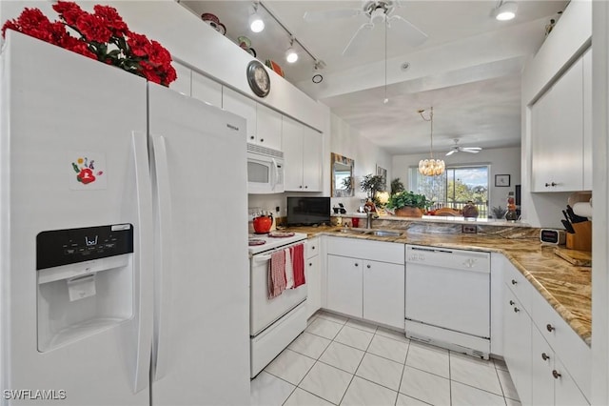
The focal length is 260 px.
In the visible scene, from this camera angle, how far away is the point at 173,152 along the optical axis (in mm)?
969

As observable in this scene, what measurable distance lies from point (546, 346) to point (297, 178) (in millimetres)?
2256

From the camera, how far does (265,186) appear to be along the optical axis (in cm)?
224

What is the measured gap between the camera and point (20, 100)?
2.07 ft

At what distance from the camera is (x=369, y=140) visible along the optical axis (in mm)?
5754

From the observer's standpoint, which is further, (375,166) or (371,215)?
(375,166)

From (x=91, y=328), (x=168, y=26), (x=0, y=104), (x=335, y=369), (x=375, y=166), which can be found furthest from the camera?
(x=375, y=166)

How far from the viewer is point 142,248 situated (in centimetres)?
83

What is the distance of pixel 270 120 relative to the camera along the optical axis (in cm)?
245

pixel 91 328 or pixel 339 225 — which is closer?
pixel 91 328

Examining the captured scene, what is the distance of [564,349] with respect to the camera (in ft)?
3.07

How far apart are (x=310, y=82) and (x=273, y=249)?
2158 millimetres

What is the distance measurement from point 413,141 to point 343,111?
10.2 ft

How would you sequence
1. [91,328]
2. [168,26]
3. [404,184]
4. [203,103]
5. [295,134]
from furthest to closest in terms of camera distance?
[404,184], [295,134], [168,26], [203,103], [91,328]

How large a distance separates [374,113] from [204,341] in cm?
372

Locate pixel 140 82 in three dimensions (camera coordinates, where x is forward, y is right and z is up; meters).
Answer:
(0.87, -0.56, 0.41)

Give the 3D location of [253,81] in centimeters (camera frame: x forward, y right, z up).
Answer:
(214, -43, 102)

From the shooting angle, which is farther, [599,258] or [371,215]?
[371,215]

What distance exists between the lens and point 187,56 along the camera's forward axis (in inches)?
64.9

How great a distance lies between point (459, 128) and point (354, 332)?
4366 mm

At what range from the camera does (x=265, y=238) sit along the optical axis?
2174 mm

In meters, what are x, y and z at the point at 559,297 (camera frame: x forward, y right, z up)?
(1.01, 1.01, -0.37)

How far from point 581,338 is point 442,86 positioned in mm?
2508
